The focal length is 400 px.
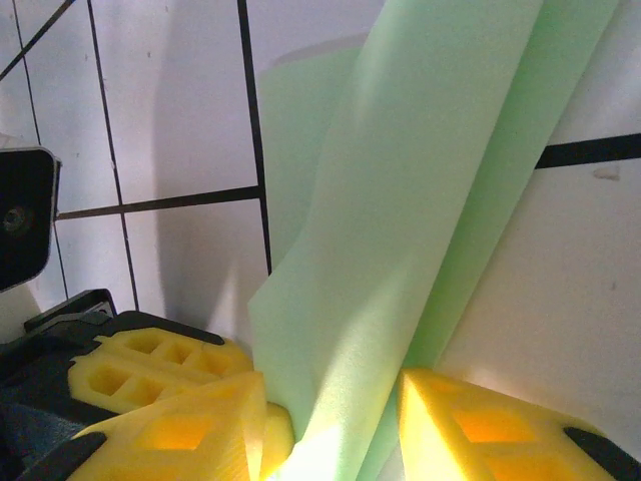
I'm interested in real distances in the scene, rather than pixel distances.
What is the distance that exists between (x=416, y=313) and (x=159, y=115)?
12.3 cm

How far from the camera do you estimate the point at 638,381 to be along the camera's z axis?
0.068 metres

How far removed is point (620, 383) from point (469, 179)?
4.5 cm

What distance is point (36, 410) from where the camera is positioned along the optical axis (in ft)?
0.311

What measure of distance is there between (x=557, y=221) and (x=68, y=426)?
0.115 m

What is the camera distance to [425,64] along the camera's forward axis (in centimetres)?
7.6

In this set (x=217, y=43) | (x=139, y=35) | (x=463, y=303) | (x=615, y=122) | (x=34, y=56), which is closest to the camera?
(x=615, y=122)

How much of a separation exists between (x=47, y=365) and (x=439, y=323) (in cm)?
11.0

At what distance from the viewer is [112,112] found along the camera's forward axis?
176 millimetres

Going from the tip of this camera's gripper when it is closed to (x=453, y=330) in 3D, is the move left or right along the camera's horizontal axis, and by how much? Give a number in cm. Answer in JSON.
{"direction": "right", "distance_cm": 2.8}

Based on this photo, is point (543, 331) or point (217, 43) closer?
point (543, 331)

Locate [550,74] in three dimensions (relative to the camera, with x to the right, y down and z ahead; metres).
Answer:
(0.041, -0.030, 0.069)

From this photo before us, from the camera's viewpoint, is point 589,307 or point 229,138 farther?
point 229,138

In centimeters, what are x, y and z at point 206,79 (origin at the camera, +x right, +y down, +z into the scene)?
(-3.8, -5.5, 13.0)

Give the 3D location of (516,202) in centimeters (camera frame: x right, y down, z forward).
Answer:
(3.8, -0.8, 7.6)

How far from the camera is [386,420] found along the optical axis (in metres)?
0.101

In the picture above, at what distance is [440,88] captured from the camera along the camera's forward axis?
75mm

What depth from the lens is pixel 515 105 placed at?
7.4 cm

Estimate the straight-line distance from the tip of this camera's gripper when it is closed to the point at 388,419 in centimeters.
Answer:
2.0

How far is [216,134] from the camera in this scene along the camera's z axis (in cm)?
13.1

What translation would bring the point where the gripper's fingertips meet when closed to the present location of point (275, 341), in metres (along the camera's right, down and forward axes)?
(-0.014, -0.007, 0.018)

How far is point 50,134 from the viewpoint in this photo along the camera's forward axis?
0.230 meters

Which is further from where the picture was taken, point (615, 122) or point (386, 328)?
point (386, 328)

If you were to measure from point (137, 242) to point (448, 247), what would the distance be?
14.8cm

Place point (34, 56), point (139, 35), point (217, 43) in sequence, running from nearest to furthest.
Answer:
point (217, 43) < point (139, 35) < point (34, 56)

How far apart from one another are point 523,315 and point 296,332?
0.060 meters

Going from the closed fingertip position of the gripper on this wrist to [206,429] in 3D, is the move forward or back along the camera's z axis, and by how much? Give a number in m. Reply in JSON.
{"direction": "back", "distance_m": 0.026}
